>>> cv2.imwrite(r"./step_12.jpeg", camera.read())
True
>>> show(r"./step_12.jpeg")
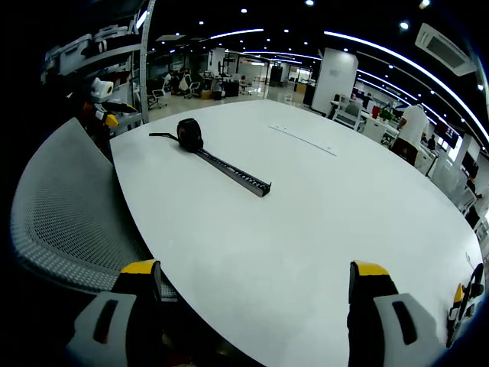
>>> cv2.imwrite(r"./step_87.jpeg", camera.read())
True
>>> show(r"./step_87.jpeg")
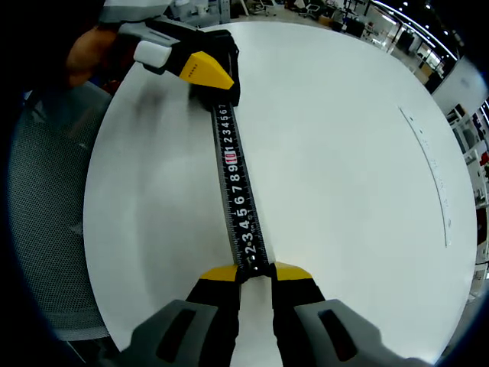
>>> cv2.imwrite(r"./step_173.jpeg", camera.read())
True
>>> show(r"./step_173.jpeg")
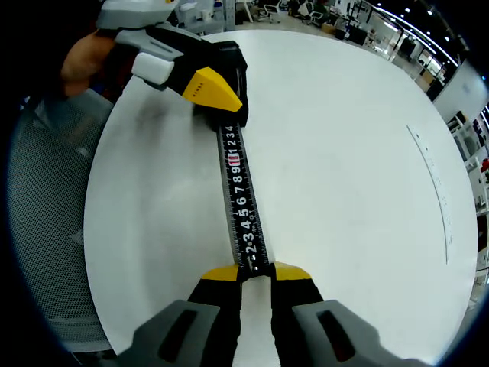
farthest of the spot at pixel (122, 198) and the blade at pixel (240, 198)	The spot at pixel (122, 198).
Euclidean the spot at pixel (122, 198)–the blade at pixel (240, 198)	5.6 inches.
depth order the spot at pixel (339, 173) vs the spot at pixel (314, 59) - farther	The spot at pixel (314, 59).
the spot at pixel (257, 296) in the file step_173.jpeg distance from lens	4.6 inches.
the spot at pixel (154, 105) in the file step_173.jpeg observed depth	7.6 inches.
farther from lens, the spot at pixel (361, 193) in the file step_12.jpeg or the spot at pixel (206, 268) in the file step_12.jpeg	The spot at pixel (361, 193) in the file step_12.jpeg.
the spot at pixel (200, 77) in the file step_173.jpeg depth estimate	4.0 inches.
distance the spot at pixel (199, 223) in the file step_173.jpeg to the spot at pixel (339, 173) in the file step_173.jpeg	5.9 inches.
